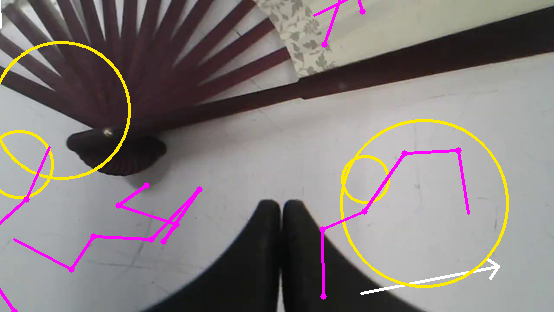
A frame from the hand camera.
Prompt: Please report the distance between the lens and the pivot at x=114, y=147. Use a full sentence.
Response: Along the camera's viewing axis, the pivot at x=114, y=147 is 229 mm out.

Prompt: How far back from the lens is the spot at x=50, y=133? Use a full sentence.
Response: The distance from the camera to the spot at x=50, y=133 is 254 mm.

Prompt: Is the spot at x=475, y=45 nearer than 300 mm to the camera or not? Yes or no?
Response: Yes.

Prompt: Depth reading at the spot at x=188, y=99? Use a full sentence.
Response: The camera is separated from the spot at x=188, y=99 by 234 mm.

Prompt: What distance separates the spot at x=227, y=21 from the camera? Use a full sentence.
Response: From the viewpoint of this photo, the spot at x=227, y=21 is 235 mm away.

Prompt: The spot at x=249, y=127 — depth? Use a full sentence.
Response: The range from the camera to the spot at x=249, y=127 is 246 mm.

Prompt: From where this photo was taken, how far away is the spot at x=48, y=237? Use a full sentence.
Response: The depth of the spot at x=48, y=237 is 255 mm.

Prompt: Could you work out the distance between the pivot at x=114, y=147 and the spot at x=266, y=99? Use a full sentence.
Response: Taking depth into account, the pivot at x=114, y=147 and the spot at x=266, y=99 are 92 mm apart.

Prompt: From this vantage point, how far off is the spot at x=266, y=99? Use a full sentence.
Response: The distance between the lens and the spot at x=266, y=99 is 226 mm.

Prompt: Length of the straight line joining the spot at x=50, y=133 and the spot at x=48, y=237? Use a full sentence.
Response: The direct distance between the spot at x=50, y=133 and the spot at x=48, y=237 works out to 67 mm.

